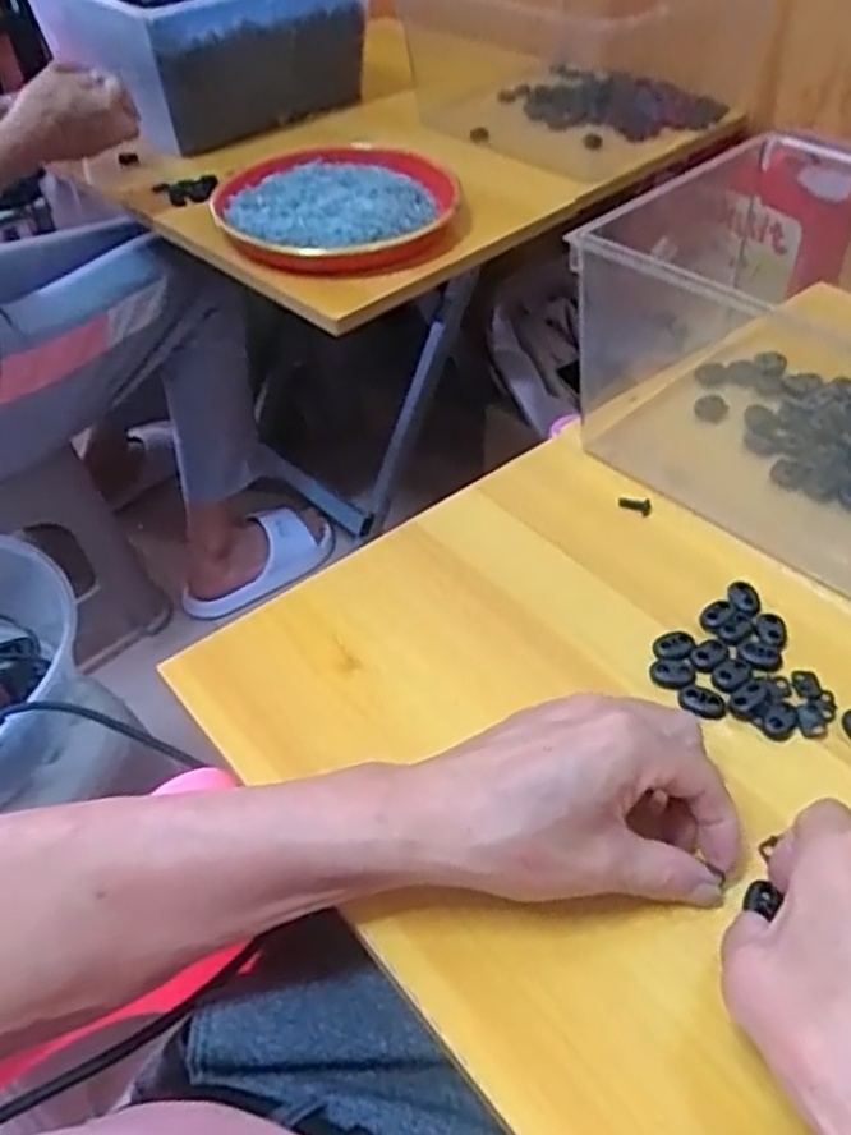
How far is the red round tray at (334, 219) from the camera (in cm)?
81.9
